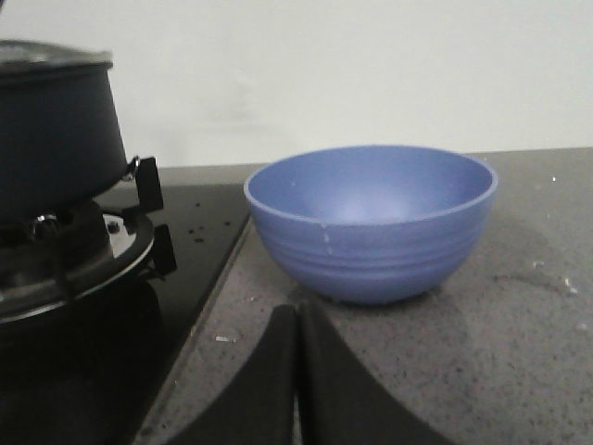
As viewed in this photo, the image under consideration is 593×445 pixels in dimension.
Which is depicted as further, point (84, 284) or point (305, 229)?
point (84, 284)

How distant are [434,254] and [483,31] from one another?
39.5cm

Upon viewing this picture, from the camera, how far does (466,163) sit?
11.83 inches

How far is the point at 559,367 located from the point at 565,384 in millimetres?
11

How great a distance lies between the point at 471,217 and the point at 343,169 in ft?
0.453

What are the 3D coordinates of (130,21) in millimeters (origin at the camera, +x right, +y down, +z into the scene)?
(-198, -223, 534)

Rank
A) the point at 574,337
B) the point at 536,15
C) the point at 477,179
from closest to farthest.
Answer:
1. the point at 574,337
2. the point at 477,179
3. the point at 536,15

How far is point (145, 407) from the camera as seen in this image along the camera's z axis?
0.207 m

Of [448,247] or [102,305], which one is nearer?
[448,247]

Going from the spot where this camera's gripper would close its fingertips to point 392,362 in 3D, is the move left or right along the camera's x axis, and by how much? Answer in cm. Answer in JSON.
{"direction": "right", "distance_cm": 4.6}

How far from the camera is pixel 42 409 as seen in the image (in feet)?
0.684

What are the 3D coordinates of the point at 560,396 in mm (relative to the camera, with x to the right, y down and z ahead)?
(115, 81, 202)

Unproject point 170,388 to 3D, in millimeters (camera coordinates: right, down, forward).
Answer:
(-63, 86, 223)

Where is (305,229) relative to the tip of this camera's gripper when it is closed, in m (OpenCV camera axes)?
(0.002, -0.023, 0.115)

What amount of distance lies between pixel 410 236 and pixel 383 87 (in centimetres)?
37.0

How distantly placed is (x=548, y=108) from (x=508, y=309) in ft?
1.262

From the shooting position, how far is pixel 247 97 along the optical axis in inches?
22.01

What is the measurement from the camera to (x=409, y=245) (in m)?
0.222

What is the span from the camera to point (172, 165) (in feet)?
1.968

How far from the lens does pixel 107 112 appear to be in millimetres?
313

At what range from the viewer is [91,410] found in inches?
8.13

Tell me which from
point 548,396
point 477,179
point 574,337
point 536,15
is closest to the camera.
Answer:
point 548,396

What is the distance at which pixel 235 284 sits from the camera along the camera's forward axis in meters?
0.310

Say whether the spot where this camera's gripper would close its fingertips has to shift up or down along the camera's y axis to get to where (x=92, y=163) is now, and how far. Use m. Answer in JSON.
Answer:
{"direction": "up", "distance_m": 0.064}

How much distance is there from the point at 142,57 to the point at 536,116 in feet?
1.577

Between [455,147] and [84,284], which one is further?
[455,147]

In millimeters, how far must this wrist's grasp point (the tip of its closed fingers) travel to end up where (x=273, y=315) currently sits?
16
